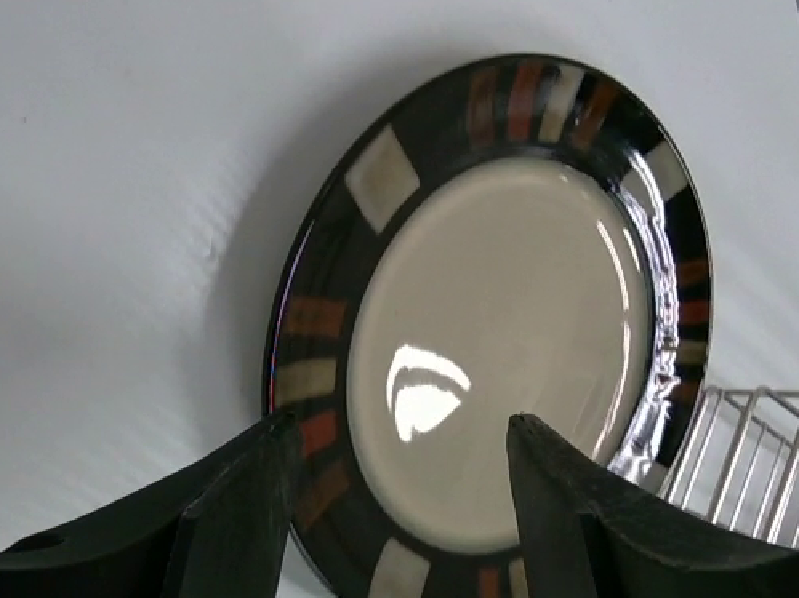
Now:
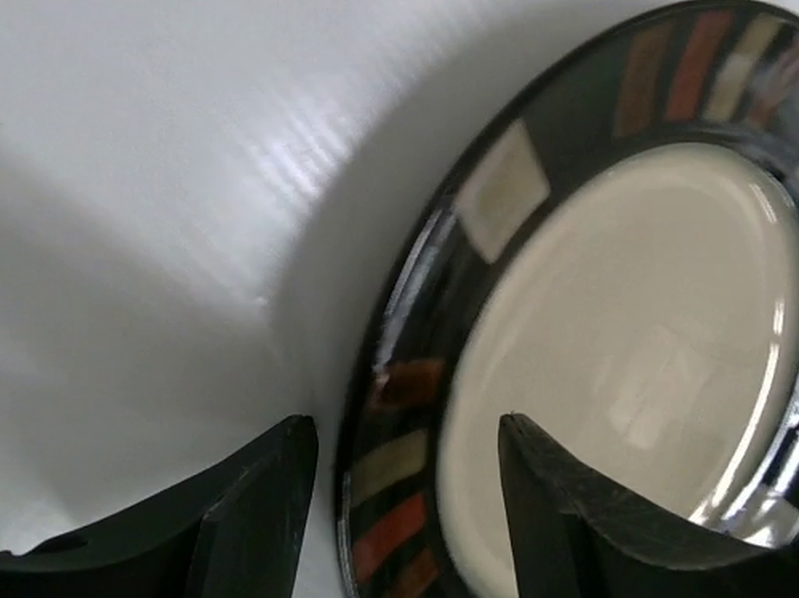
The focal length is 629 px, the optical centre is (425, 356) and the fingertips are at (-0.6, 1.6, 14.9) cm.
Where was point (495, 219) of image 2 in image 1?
[378, 201]
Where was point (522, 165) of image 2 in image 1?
[396, 160]
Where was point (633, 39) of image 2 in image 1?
[469, 77]
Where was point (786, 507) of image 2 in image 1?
[658, 467]
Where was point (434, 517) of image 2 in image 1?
[346, 435]
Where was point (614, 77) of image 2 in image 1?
[459, 103]
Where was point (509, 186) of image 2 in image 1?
[387, 175]
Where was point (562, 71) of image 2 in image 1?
[418, 101]
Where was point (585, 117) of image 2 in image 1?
[442, 131]
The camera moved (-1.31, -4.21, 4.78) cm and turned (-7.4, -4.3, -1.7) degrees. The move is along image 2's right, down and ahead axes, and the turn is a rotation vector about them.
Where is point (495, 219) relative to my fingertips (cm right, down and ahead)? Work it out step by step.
Match in image 1: (378, 201)
Lens distortion: small
Corrected for the turn = (378, 201) rotated by (7.4, 4.3, 1.7) degrees = (430, 111)
Shift in y = 111 - 219 = -108 px
Pixels from centre = 111 - 356 = -245 px
Depth = (focal length * move down - pixels from centre * move ahead) / shift = (629 * (-4.21) - (-245) * 4.78) / (-108) = (-2648.09 - (-1171.1)) / (-108) = -1476.99 / (-108) = 13.7 cm
Right of the camera = (x - centre x) * depth / focal length = (495 - 425) * 13.7 / 629 = 1.5 cm
Down from the camera = (y - centre y) * depth / focal length = (219 - 356) * 13.7 / 629 = -3.0 cm
From the fingertips = (right, down, depth) - fingertips = (1.5, -3.0, 13.7) - (-0.6, 1.6, 14.9) = (2.1, -4.6, -1.2) cm
Between the fingers? no
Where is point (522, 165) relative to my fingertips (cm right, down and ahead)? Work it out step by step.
Match in image 1: (396, 160)
Lens distortion: small
Corrected for the turn = (396, 160) rotated by (7.4, 4.3, 1.7) degrees = (450, 67)
Shift in y = 67 - 165 = -98 px
Pixels from centre = 67 - 356 = -289 px
Depth = (focal length * move down - pixels from centre * move ahead) / shift = (629 * (-4.21) - (-289) * 4.78) / (-98) = (-2648.09 - (-1381.42)) / (-98) = -1266.67 / (-98) = 12.9 cm
Right of the camera = (x - centre x) * depth / focal length = (522 - 425) * 12.9 / 629 = 2.0 cm
Down from the camera = (y - centre y) * depth / focal length = (165 - 356) * 12.9 / 629 = -3.9 cm
From the fingertips = (right, down, depth) - fingertips = (2.0, -3.9, 12.9) - (-0.6, 1.6, 14.9) = (2.6, -5.5, -2.0) cm
Between the fingers? no
